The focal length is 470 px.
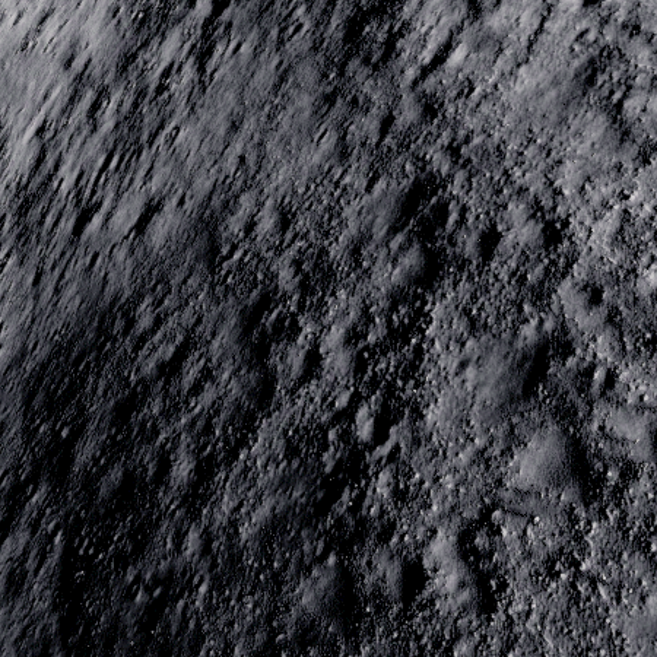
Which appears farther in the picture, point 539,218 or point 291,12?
point 291,12

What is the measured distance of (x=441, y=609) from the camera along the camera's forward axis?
23.0ft

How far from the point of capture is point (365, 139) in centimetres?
1074

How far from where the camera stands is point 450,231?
29.5 ft

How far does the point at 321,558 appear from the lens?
318 inches

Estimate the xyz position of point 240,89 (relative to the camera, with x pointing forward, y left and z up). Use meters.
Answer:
(13.50, 2.61, 7.09)

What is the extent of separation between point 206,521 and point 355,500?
129 inches

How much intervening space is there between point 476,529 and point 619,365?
3.26m

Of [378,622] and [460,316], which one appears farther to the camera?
[460,316]

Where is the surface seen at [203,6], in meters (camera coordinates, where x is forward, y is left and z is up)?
(15.96, 4.40, 11.38)

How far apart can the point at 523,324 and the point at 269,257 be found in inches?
228

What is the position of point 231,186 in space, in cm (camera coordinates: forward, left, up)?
(1228, 257, 381)

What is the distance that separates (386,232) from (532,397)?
170 inches

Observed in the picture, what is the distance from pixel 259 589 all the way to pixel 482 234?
7.54 meters

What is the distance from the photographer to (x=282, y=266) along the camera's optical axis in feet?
34.7

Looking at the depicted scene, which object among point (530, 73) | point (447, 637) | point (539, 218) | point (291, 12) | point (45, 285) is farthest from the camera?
point (45, 285)

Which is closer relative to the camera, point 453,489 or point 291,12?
point 453,489

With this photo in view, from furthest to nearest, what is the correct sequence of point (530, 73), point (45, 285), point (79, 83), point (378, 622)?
point (79, 83) → point (45, 285) → point (530, 73) → point (378, 622)

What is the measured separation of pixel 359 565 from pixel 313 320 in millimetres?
4531

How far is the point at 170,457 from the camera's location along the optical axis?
10437 mm

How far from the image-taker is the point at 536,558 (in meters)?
6.68

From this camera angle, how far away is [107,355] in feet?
41.1

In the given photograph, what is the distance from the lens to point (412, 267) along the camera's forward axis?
9102mm
